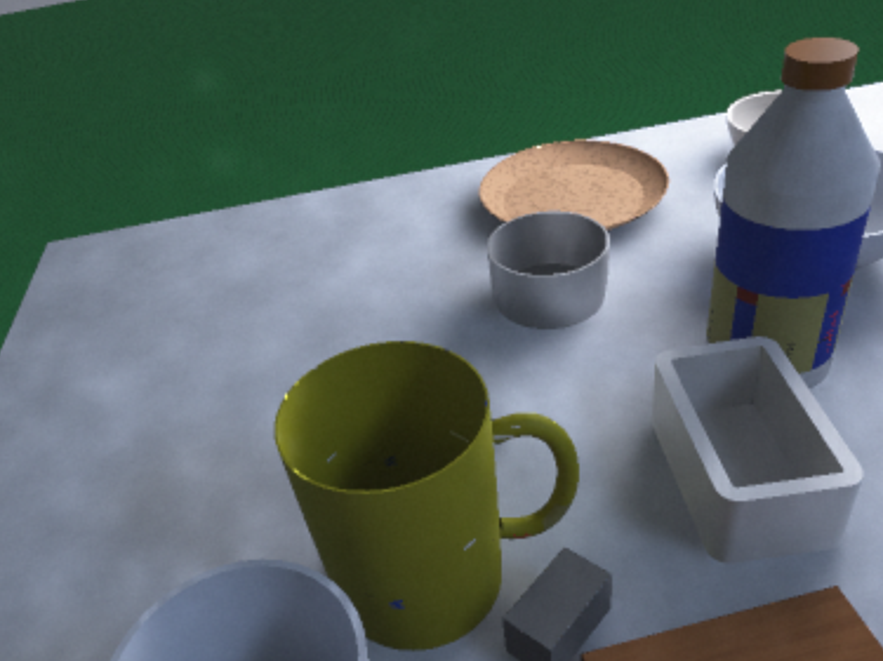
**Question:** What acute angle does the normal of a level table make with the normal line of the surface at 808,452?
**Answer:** roughly 90 degrees

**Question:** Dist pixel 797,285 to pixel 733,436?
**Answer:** roughly 0.085 meters

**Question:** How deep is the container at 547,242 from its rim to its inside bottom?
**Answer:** roughly 0.041 meters

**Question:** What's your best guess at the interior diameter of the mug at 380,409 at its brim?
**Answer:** roughly 0.086 meters

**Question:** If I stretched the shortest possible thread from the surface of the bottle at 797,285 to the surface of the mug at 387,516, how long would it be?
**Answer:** roughly 0.148 meters

